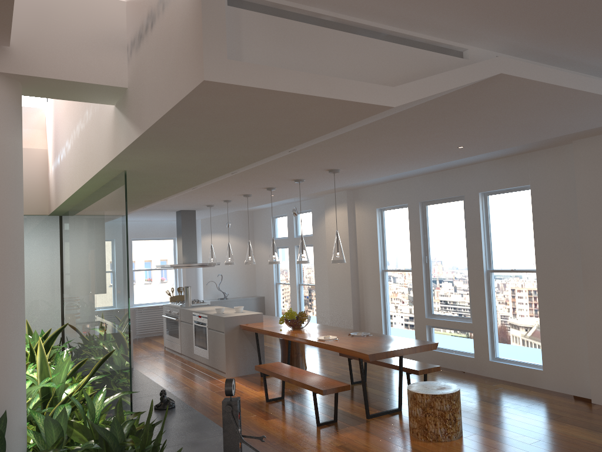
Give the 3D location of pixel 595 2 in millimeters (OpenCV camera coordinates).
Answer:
(1313, -998, 2327)

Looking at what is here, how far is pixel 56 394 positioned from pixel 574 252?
511cm

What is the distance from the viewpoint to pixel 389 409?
542cm

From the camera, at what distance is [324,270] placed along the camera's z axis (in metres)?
9.76

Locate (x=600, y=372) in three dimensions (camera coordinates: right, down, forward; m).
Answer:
(3.02, 1.48, 5.25)

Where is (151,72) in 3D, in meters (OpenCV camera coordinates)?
(-0.69, -0.71, 2.40)

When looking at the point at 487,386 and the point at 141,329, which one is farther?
the point at 141,329

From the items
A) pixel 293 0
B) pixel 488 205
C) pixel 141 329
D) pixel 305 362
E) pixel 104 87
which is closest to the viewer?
pixel 293 0

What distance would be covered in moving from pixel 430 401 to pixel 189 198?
455 cm

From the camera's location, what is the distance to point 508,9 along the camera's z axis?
236cm

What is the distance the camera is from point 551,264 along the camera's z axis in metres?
5.83

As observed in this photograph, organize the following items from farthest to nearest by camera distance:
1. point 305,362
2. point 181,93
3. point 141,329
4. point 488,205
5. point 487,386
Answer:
point 141,329
point 305,362
point 488,205
point 487,386
point 181,93

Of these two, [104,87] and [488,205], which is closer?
[104,87]

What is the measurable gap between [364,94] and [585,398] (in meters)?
4.91

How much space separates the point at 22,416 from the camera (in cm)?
253

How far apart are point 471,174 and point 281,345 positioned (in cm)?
354

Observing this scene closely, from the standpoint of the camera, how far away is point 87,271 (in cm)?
487

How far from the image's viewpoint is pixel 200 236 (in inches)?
459

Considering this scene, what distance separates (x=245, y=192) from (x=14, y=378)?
4860mm

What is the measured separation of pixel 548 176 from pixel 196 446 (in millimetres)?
4662

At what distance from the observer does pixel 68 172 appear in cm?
486

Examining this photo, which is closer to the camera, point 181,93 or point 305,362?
point 181,93

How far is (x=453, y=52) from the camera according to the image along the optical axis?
276cm
